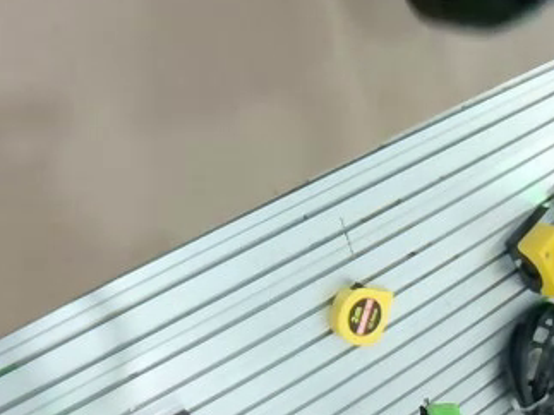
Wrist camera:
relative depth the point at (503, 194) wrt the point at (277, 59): 0.29 metres.
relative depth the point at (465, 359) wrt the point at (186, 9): 0.33 metres.
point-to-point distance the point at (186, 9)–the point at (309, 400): 0.41 metres.
